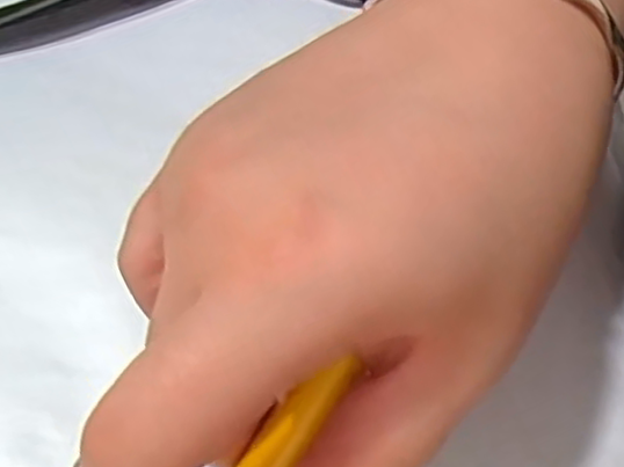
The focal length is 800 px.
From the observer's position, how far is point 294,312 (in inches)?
5.55

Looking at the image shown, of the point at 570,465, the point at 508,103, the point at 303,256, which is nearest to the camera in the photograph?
the point at 303,256

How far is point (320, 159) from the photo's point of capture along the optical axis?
0.511ft

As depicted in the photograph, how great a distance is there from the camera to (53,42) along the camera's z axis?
0.364 m

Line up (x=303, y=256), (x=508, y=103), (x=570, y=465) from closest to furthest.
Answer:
(x=303, y=256) → (x=508, y=103) → (x=570, y=465)

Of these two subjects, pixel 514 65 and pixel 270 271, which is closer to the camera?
pixel 270 271

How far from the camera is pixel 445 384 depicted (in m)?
0.170

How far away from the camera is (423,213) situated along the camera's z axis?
148 mm

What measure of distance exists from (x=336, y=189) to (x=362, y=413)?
0.164 ft

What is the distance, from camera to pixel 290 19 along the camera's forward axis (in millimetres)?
404

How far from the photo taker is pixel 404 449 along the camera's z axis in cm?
17.0

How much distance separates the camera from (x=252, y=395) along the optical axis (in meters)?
0.143

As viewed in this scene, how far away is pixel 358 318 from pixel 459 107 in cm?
5.0

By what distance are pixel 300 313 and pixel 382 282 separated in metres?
0.016

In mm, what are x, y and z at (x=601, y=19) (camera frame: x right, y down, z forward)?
(69, -51, 188)

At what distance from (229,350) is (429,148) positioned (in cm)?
5.5

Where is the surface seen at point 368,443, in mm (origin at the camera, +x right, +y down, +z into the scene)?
(12, 44, 170)

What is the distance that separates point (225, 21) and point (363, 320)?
0.288m

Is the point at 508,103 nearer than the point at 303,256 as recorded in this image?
No

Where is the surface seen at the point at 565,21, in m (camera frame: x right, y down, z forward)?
(0.058, -0.049, 0.182)

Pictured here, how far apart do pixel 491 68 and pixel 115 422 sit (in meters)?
0.104

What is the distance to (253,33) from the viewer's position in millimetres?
405
